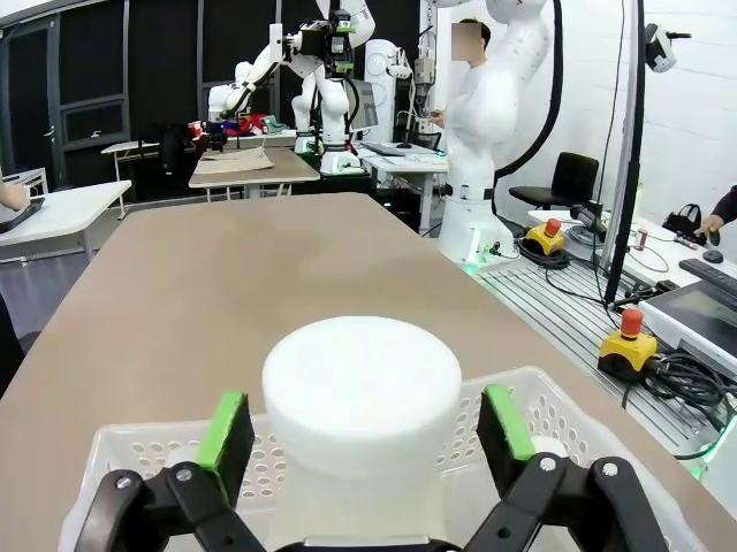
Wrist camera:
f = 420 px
Q: Work out how far the spot at pixel [404, 431] is from the camera's viewpoint.
[1] 170 mm
[2] 94 mm
A: [2] 94 mm
Q: The spot at pixel [176, 204] — depth?
[1] 942 mm
[2] 8841 mm
[3] 1987 mm
[4] 4191 mm
A: [4] 4191 mm
Q: Let me know whether the spot at pixel [20, 201] is farther from the camera than 2000 mm.
[1] Yes
[2] No
A: [2] No
Q: Which of the spot at pixel [106, 31] or the spot at pixel [552, 306] is the shorter distance from the camera?
[1] the spot at pixel [106, 31]
[2] the spot at pixel [552, 306]
A: [2] the spot at pixel [552, 306]
Q: Which is at a greater distance from the camera, the spot at pixel [402, 289] or the spot at pixel [229, 450]?
[1] the spot at pixel [229, 450]
[2] the spot at pixel [402, 289]
A: [2] the spot at pixel [402, 289]
